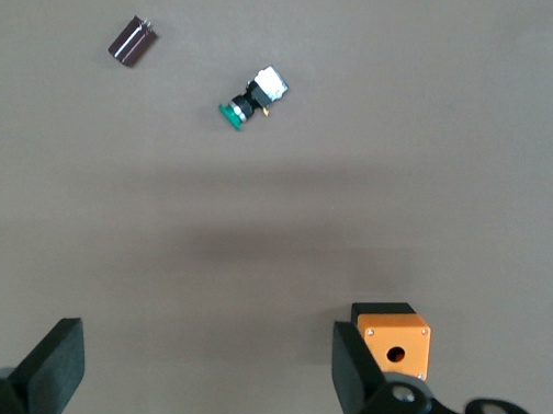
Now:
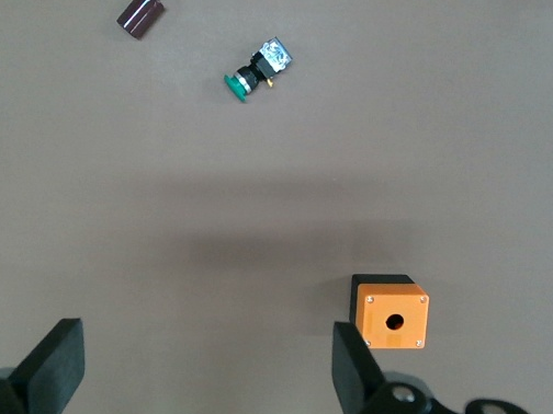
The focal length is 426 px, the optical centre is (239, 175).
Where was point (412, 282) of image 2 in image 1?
[413, 311]
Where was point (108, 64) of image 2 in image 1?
[99, 92]
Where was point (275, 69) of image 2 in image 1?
[271, 98]
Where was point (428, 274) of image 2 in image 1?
[430, 302]
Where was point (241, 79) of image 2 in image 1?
[236, 108]
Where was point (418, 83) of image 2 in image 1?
[418, 109]
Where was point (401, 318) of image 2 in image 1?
[402, 350]
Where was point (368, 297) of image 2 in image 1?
[368, 329]
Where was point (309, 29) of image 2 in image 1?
[306, 55]
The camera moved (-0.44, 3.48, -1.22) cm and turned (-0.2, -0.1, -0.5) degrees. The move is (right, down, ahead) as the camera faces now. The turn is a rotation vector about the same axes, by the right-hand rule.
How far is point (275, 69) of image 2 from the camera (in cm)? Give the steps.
Match in image 1: (271, 98)
Lens distortion: small
Without the rotation = (271, 98) rotated by (0.2, 0.1, 0.5) degrees = (272, 97)
Disparity in y = 97 - 69 = 28 px
Pixels from centre = 97 - 175 = -78 px
Depth = (focal length * move down - pixels from centre * move ahead) / disparity = (426 * 3.48 - (-78) * (-1.22)) / 28 = (1482.48 - 95.16) / 28 = 1387.32 / 28 = 49.5 cm
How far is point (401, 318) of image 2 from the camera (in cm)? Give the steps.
Match in image 1: (402, 350)
Lens distortion: small
Without the rotation = (402, 350) rotated by (0.2, 0.1, 0.5) degrees = (401, 350)
Disparity in y = 350 - 318 = 32 px
Pixels from centre = 350 - 175 = 175 px
Depth = (focal length * move down - pixels from centre * move ahead) / disparity = (426 * 3.48 - 175 * (-1.22)) / 32 = (1482.48 - (-213.5)) / 32 = 1695.98 / 32 = 53.0 cm
